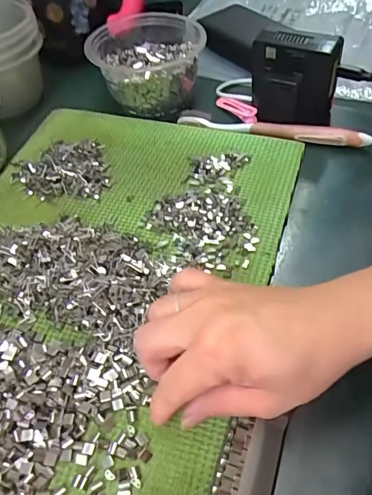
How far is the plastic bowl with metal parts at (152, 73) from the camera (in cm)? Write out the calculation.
Edges: (84, 45), (205, 45)
Actual span ≈ 12.6 cm
Span in the image = 205 - 84 = 121 px
Focal length ≈ 420 px
Depth = focal length * actual span / span in the image = 420 * 12.6 / 121 = 43.7 cm
